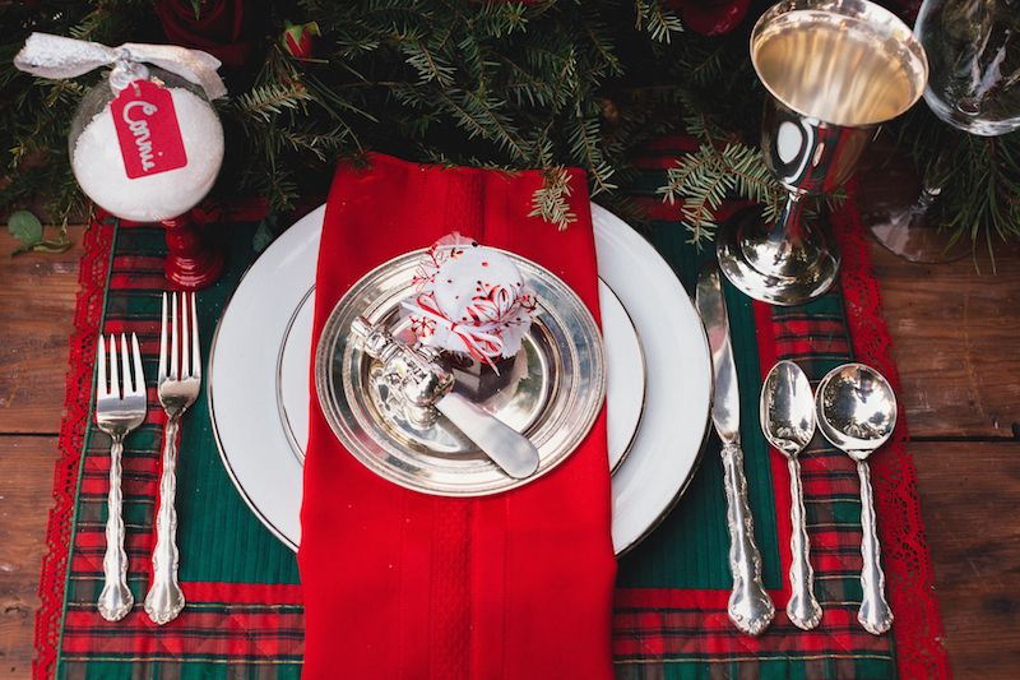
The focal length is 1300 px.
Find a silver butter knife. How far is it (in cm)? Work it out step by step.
Location: (728, 430)
Endpoints: (708, 264), (754, 634)
Size in the image = √((754 - 708)² + (634 - 264)²) = 373 px
True size ≈ 19.9 cm
Depth = focal length · true size / size in the image = 1300 · 19.9 / 373 = 69.4 cm
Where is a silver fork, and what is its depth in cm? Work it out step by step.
Location: (174, 405)
Endpoints: (161, 624), (184, 295)
Size in the image = √((184 - 161)² + (624 - 295)²) = 330 px
True size ≈ 17.4 cm
Depth = focal length · true size / size in the image = 1300 · 17.4 / 330 = 68.5 cm
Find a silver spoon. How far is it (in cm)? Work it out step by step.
Location: (789, 443)
Endpoints: (784, 361), (807, 629)
Size in the image = √((807 - 784)² + (629 - 361)²) = 269 px
True size ≈ 14.8 cm
Depth = focal length · true size / size in the image = 1300 · 14.8 / 269 = 71.5 cm
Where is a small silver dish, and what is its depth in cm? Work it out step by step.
Location: (509, 396)
Endpoints: (318, 393), (603, 383)
Size in the image = √((603 - 318)² + (393 - 383)²) = 285 px
True size ≈ 15.0 cm
Depth = focal length · true size / size in the image = 1300 · 15.0 / 285 = 68.4 cm
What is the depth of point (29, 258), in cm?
77.8
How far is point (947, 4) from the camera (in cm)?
72.6
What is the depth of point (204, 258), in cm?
73.5
